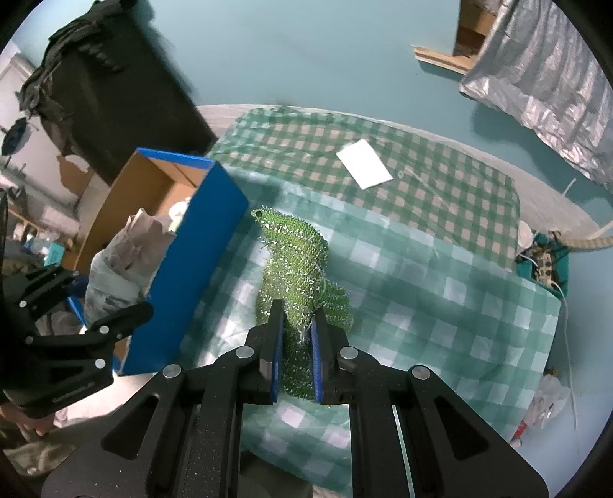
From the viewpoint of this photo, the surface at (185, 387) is 6.1 centimeters away.
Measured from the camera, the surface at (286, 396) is 26.1 centimeters away.
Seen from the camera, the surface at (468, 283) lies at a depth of 25.7 centimeters.
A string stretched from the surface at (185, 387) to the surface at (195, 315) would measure 29.0 centimeters.
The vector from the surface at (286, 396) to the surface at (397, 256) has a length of 23.4 centimeters.
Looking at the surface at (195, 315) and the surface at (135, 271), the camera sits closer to the surface at (135, 271).
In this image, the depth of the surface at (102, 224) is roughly 31.9 centimeters.
